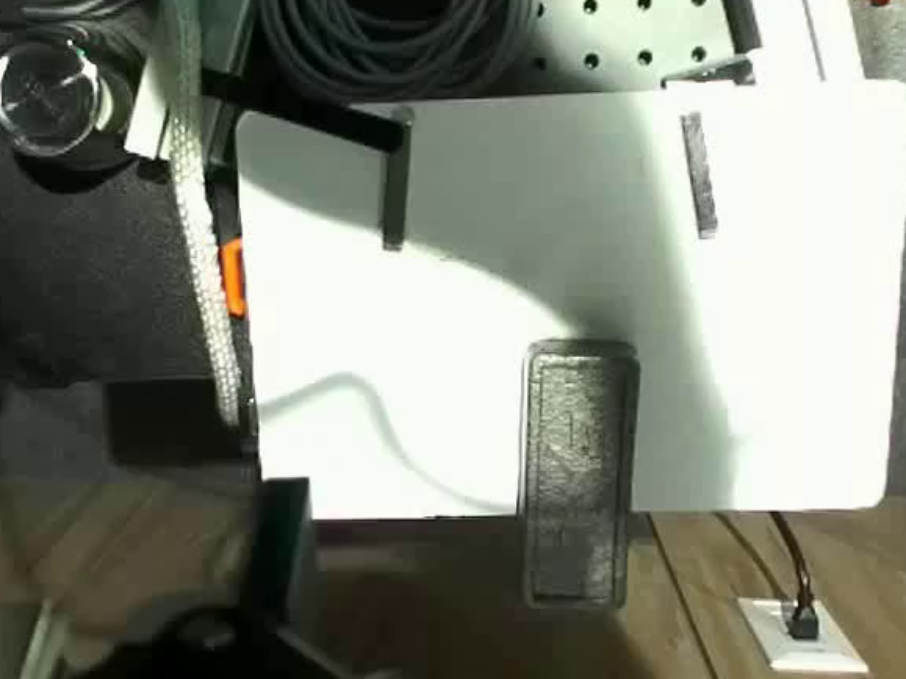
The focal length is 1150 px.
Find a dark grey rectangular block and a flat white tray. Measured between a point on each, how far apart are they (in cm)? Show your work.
Dark grey rectangular block: at (579, 476), depth ≈ 55.7 cm
Flat white tray: at (437, 319), depth ≈ 54.7 cm
Offset in the image plane ≈ 10.2 cm
Depth offset = 55.7 − 54.7 = 1.0 cm
Straight-line distance = √(offset in the image plane² + depth offset²) = √(10.2² + 1.0²) = 10.2 cm
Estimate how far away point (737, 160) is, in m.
0.52
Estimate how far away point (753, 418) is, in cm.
54.8
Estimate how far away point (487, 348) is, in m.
0.55
